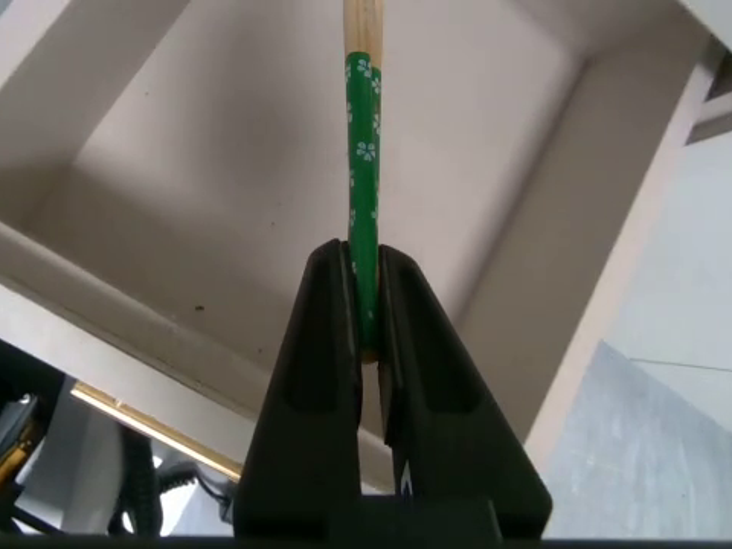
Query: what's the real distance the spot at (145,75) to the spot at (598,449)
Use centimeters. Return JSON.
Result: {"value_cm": 95.7}
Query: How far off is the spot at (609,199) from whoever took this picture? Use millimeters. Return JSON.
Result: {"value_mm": 352}
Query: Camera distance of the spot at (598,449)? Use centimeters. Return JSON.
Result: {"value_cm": 95.0}
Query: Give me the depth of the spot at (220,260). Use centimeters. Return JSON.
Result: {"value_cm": 37.6}
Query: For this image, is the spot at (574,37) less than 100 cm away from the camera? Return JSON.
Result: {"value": true}
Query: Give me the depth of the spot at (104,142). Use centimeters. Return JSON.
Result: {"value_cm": 34.8}
